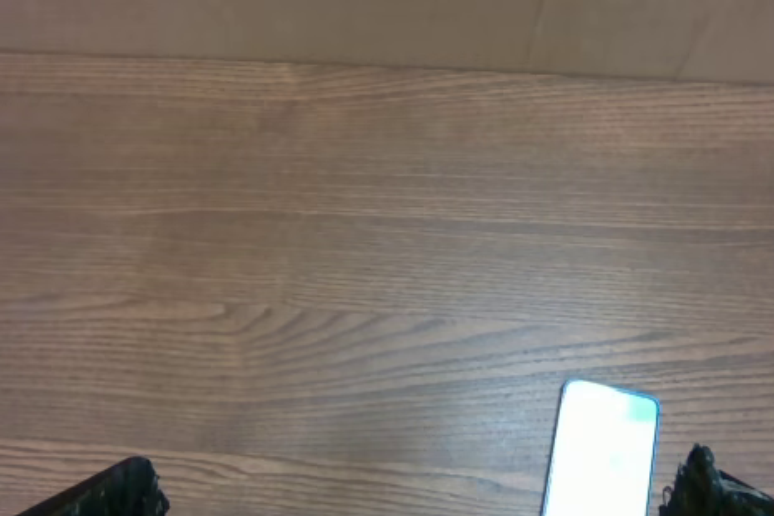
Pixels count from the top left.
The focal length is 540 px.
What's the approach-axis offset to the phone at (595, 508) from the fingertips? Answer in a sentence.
In the gripper's forward direction, the gap from the tips to the phone at (595, 508) measures 22.0 cm.
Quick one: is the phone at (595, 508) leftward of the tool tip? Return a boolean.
false
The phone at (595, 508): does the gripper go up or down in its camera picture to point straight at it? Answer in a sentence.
In the gripper's camera frame, the direction toward the phone at (595, 508) is down.
